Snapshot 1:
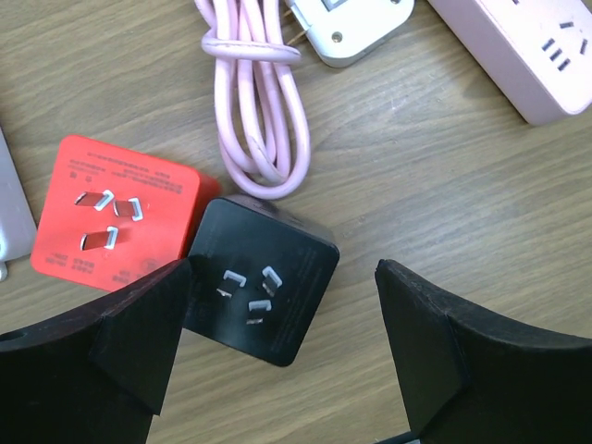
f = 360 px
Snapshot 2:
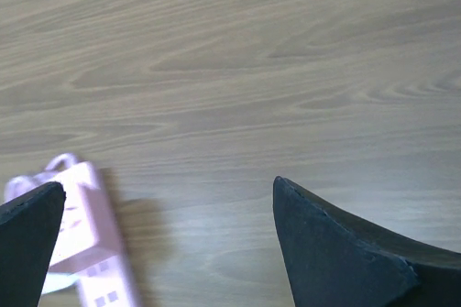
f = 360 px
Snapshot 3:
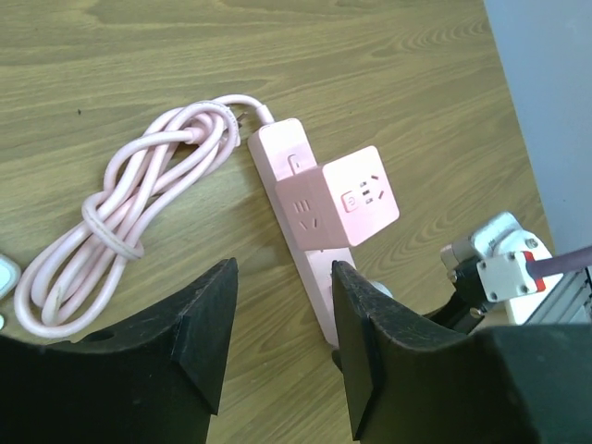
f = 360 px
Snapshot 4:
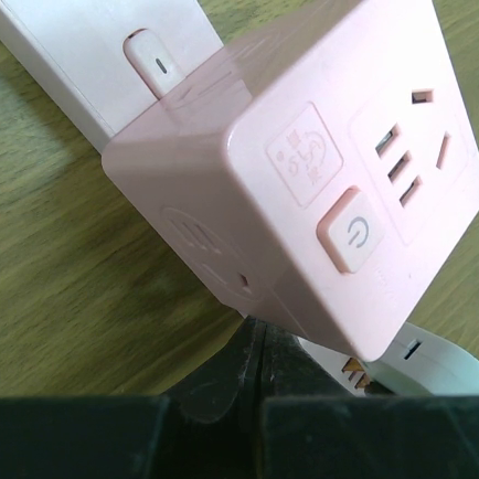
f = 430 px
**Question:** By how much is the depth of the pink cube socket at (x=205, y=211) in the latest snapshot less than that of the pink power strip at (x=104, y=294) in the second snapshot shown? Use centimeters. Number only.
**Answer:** 23.1

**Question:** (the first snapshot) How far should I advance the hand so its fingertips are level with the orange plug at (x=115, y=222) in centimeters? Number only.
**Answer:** 1.1

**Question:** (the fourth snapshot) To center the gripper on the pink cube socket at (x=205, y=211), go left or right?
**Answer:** left

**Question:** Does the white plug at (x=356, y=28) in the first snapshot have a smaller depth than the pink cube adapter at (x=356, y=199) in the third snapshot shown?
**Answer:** Yes

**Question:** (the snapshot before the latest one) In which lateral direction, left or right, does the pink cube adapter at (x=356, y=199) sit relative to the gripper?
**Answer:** right

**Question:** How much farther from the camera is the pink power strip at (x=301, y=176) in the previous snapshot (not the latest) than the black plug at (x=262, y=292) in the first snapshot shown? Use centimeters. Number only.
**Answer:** 10.8

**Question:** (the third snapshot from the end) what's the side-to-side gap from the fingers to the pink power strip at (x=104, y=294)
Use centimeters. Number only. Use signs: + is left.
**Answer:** 6.1

